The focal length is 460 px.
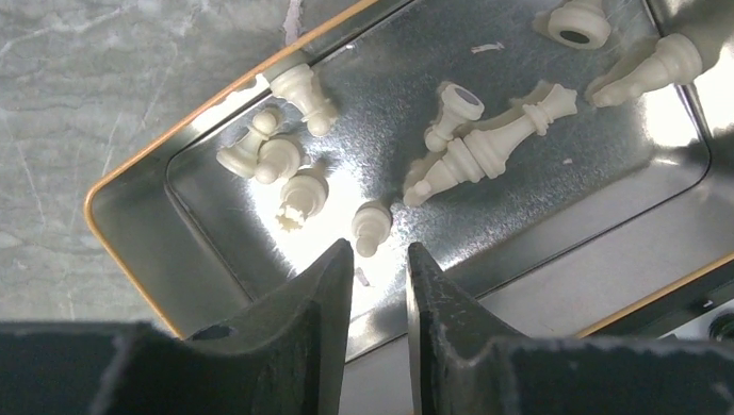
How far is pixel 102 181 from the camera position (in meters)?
0.141

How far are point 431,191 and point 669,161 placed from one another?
9.2 cm

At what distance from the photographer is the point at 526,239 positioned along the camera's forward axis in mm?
182

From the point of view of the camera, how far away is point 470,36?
158 mm

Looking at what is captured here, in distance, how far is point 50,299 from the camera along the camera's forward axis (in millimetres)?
216

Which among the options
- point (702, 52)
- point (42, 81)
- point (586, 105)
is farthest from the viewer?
point (42, 81)

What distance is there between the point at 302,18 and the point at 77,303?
0.162m

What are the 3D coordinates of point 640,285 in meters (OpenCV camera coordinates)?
(0.088, 0.025, 0.141)

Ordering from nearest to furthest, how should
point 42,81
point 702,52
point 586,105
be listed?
point 702,52 → point 586,105 → point 42,81

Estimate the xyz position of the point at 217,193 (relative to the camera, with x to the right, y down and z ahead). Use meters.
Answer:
(-0.058, -0.006, 0.186)

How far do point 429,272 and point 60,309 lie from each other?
0.188 metres

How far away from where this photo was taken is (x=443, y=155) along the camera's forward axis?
16.8cm

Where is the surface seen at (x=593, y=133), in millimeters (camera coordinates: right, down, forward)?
(86, -28, 166)

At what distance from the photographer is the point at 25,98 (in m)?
0.187

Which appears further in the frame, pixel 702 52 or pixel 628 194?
pixel 628 194

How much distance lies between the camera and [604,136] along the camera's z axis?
16.6 cm

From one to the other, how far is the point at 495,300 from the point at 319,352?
0.116 metres

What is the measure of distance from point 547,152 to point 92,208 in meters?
0.155

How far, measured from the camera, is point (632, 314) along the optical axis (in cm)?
17.5

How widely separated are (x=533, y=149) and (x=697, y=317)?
0.302 ft

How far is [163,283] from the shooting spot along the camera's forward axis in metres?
0.160

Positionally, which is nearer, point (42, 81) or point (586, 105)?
point (586, 105)

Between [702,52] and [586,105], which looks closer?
[702,52]
